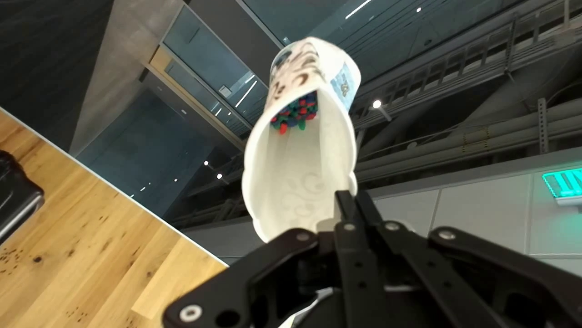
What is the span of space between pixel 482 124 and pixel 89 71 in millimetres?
3358

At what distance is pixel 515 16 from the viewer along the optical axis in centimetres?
263.6

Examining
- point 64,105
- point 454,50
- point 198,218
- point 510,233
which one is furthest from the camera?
point 198,218

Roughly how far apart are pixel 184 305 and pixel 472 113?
2.839m

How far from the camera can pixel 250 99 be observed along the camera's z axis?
190.78 inches

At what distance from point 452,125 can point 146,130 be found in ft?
14.048

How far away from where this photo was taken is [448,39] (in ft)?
10.051

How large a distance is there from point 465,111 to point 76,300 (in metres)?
2.742

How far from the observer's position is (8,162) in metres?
1.113

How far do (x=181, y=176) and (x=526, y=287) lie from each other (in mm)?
5522

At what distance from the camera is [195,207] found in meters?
5.380

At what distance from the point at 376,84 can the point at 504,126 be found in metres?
1.590

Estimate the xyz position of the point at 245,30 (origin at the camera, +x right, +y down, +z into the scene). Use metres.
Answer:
(-0.544, -1.552, 3.804)

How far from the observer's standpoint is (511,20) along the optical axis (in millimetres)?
2661

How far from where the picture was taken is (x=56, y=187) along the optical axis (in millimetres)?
1372

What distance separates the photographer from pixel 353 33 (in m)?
3.500

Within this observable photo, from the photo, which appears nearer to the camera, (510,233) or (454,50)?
(510,233)

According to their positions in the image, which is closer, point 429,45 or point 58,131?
point 429,45

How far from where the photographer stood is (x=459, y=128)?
8.260 ft

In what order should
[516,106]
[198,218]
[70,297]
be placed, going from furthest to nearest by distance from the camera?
[198,218] > [516,106] > [70,297]

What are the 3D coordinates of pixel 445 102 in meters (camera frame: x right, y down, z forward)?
(1.294, -0.544, 2.831)

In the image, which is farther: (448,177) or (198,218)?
(198,218)

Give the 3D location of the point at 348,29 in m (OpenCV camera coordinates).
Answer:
(0.581, -1.427, 3.484)
